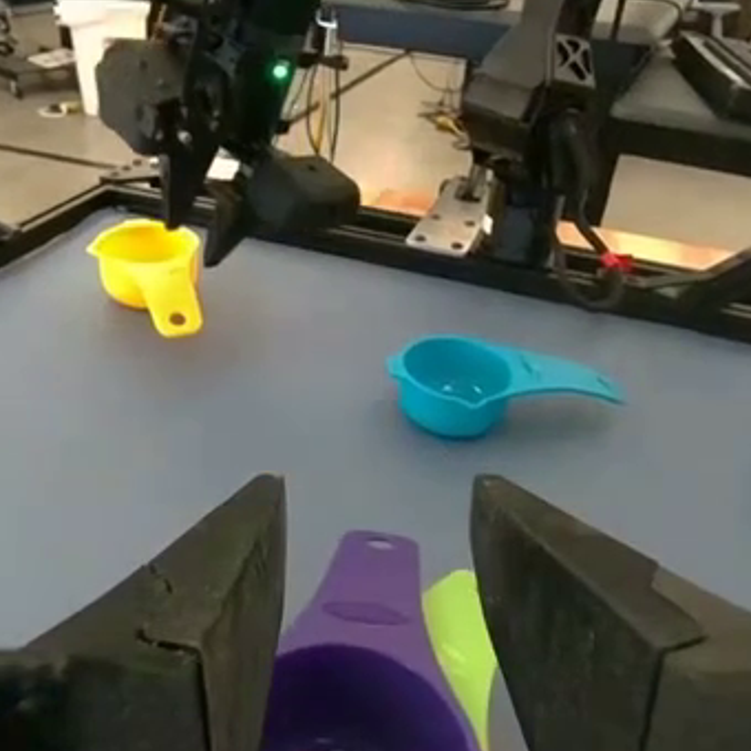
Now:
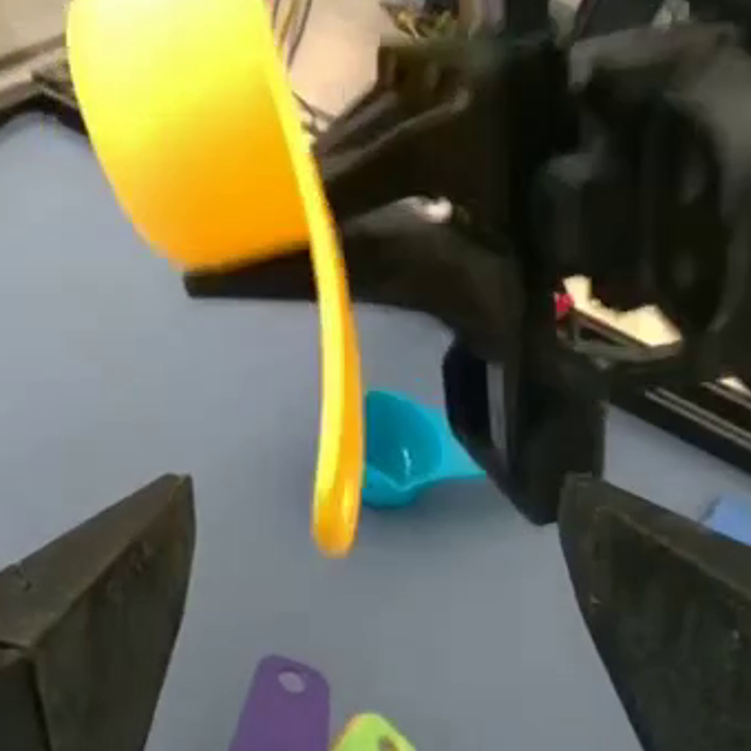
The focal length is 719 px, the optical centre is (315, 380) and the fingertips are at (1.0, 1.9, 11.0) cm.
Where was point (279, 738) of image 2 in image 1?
[370, 584]
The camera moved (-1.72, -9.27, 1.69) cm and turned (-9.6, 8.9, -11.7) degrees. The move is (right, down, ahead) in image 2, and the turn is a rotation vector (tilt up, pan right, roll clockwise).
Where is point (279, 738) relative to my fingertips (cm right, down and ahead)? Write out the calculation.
Match in image 1: (370, 584)
Lens distortion: small
With the camera's turn undone = (370, 584) rotated by (9.6, -8.9, 11.7) degrees = (229, 455)
Shift in y = 455 - 738 = -283 px
Pixels from centre = 455 - 380 = 75 px
Depth = (focal length * move down - pixels from centre * move ahead) / shift = (719 * (-9.27) - 75 * 1.69) / (-283) = (-6665.13 - 126.75) / (-283) = -6791.88 / (-283) = 24.0 cm
Right of the camera ≈ -1.2 cm
Down from the camera ≈ 12.1 cm
Offset = (right, down, depth) - fingertips = (-1.2, 12.1, 24.0) - (1.0, 1.9, 11.0) = (-2.2, 10.2, 13.0) cm
If I closed now, would that point be between the fingertips? no
